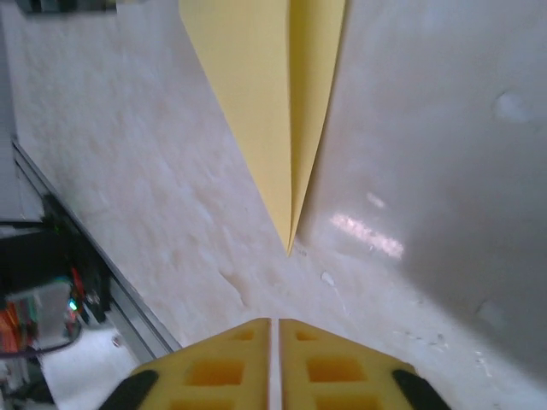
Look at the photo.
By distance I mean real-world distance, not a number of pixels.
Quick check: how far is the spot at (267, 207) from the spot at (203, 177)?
About 0.049 m.
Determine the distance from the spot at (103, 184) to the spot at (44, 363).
About 0.719 m.
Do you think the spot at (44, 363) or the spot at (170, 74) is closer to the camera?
The spot at (170, 74).
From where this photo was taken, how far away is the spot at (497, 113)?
About 0.083 m.
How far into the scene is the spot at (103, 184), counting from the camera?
About 0.288 m.
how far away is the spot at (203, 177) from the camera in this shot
About 0.179 m.
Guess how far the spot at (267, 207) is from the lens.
About 0.148 m.
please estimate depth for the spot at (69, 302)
About 0.381 m.
